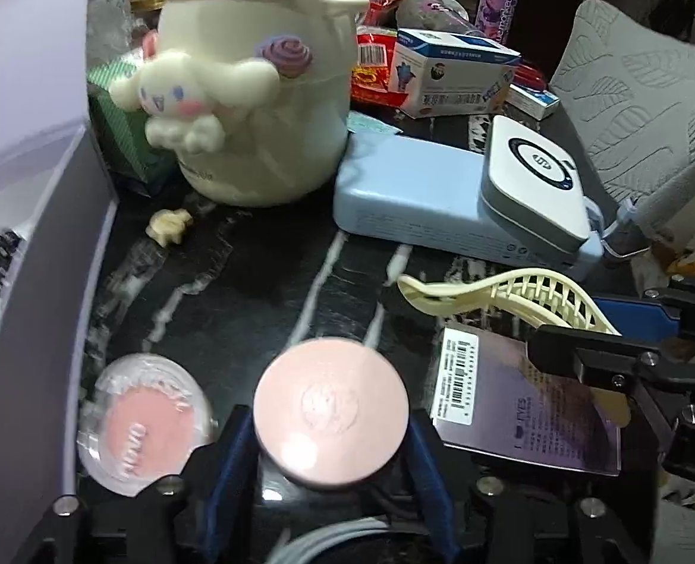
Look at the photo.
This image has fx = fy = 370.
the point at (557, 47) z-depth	50.1 centimeters
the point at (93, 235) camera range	16.0 centimeters
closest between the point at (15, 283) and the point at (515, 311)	the point at (15, 283)
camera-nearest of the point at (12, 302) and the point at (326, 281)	the point at (12, 302)
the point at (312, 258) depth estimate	17.6 centimeters
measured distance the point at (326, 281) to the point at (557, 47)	69.5 centimeters
